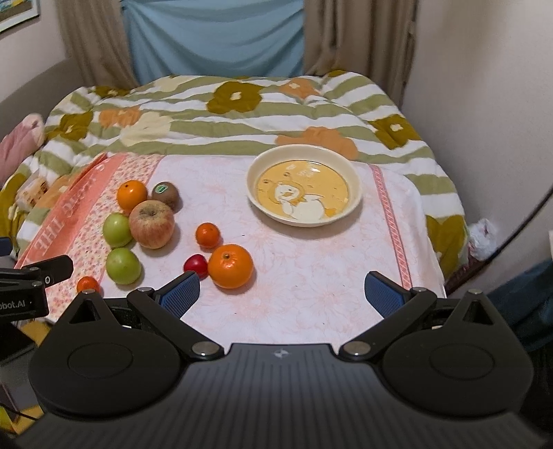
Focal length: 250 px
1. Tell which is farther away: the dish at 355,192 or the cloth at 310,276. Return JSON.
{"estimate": "dish"}
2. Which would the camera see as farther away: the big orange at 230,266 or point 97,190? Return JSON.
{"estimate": "point 97,190"}
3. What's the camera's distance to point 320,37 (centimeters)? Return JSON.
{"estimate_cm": 112.3}
